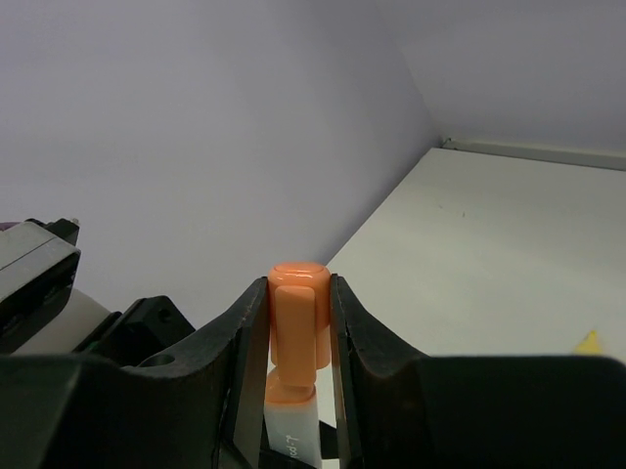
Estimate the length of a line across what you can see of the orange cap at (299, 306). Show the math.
True span ≈ 4.8 cm
Edges: (299, 262), (299, 385)
Span in pixels = 385 − 262 = 123 px
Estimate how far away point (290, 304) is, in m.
0.134
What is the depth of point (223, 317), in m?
0.103
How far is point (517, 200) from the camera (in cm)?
58.2
